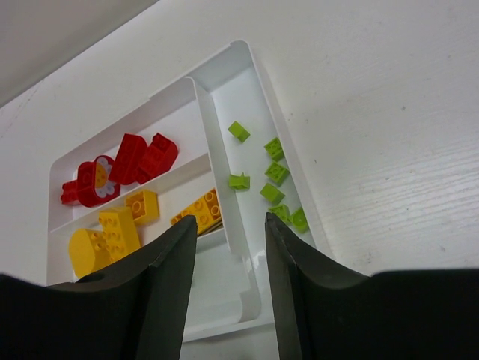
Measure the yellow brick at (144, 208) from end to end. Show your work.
Actual span ≈ 3.6 cm
Opposite edges: (137, 192), (150, 221)
Span in pixels = sqrt((150 - 137)^2 + (221 - 192)^2) = 32 px
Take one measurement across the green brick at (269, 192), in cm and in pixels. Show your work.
Actual span ≈ 2.0 cm
Opposite edges: (263, 187), (280, 200)
Span in pixels = sqrt((280 - 263)^2 + (200 - 187)^2) = 21 px
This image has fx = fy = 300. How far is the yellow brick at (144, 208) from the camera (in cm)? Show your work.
Depth = focal length * actual span / span in pixels = 300 * 3.6 / 32 = 33.8 cm
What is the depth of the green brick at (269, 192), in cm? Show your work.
Depth = focal length * actual span / span in pixels = 300 * 2.0 / 21 = 28.6 cm
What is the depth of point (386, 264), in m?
0.229
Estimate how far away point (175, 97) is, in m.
0.357
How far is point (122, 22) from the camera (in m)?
0.508
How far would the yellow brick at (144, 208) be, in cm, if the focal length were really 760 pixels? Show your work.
Depth = focal length * actual span / span in pixels = 760 * 3.6 / 32 = 85.5 cm
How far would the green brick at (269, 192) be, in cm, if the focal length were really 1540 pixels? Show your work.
Depth = focal length * actual span / span in pixels = 1540 * 2.0 / 21 = 146.7 cm
